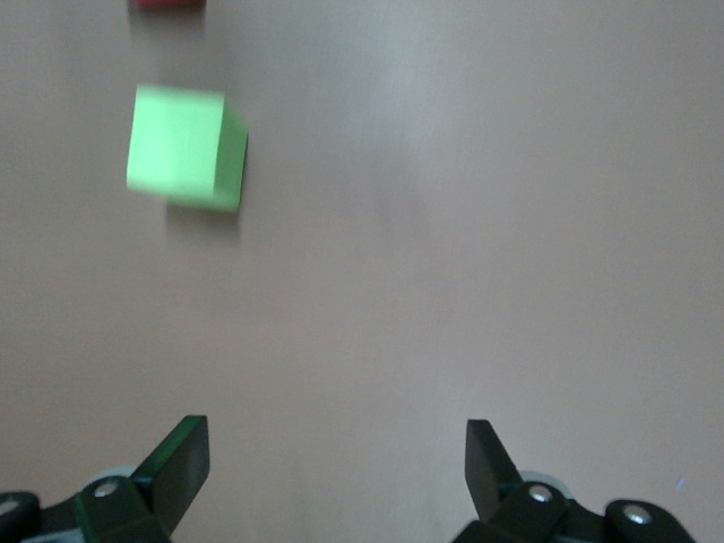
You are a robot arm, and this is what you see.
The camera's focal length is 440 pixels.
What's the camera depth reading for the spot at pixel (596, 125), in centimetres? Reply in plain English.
The z-distance from the camera to the spot at pixel (596, 125) is 32.9 cm.
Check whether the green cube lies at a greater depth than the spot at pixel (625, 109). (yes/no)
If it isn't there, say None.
No.
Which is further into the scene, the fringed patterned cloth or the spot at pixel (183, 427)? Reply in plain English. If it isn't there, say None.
None
